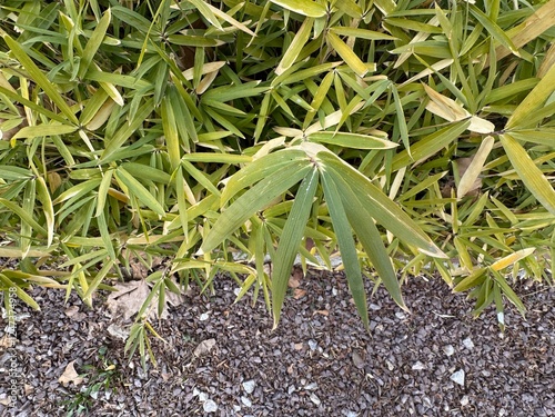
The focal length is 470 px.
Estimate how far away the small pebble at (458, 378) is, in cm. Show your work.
Edges: (460, 369), (460, 385)
True size ≈ 4.8 cm
Size in the image = 385 - 369 = 16 px
Distance = focal length × true size / size in the image = 470 × 4.8 / 16 = 141.0 cm
